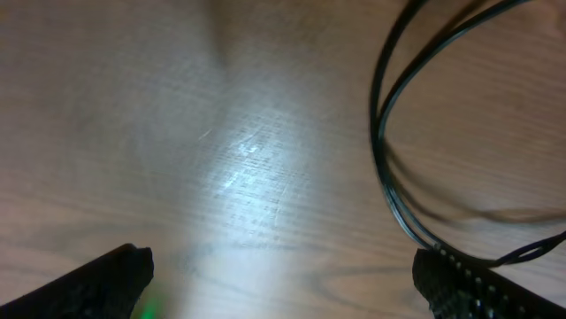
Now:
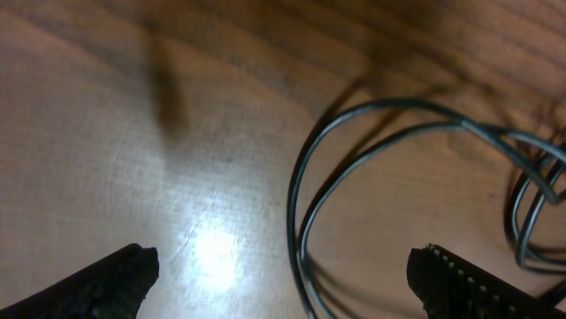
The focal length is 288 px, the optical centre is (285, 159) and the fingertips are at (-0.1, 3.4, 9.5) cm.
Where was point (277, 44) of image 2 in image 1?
out of view
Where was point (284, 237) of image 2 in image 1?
[366, 116]
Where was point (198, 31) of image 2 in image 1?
out of view
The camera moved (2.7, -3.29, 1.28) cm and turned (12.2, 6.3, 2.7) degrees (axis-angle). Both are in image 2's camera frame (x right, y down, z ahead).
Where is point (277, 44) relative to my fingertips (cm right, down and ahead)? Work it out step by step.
Same point in image 1: out of view, so can't triangulate
Depth by eye ≈ 12.3 cm
Right of the camera = (x − centre x) × depth ÷ focal length = (277 − 285) × 12.3 ÷ 288 = -0.3 cm
Down from the camera = (y − centre y) × depth ÷ focal length = (44 − 159) × 12.3 ÷ 288 = -4.9 cm
Offset = (right, down, depth) − fingertips = (-0.3, -4.9, 12.3) − (-0.1, 3.4, 9.5) = (-0.2, -8.3, 2.8) cm
Between the fingers? no
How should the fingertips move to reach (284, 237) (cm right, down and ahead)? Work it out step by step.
Same point in image 1: (366, 116)
Lens distortion: small
Corrected for the turn = (366, 116) rotated by (-12.2, -6.3, -2.7) degrees = (331, 175)
Disparity in y = 175 − 237 = -62 px
Pixels from centre = 175 − 159 = 16 px
Depth = (focal length × move down − pixels from centre × move ahead) ÷ disparity = (288 × (-3.29) − 16 × 1.28) ÷ (-62) = (-947.52 − 20.48) ÷ (-62) = -968 ÷ (-62) = 15.6 cm
Right of the camera = (x − centre x) × depth ÷ focal length = (284 − 285) × 15.6 ÷ 288 = -0.1 cm
Down from the camera = (y − centre y) × depth ÷ focal length = (237 − 159) × 15.6 ÷ 288 = 4.2 cm
Offset = (right, down, depth) − fingertips = (-0.1, 4.2, 15.6) − (-0.1, 3.4, 9.5) = (0.0, 0.8, 6.1) cm
Between the fingers? no
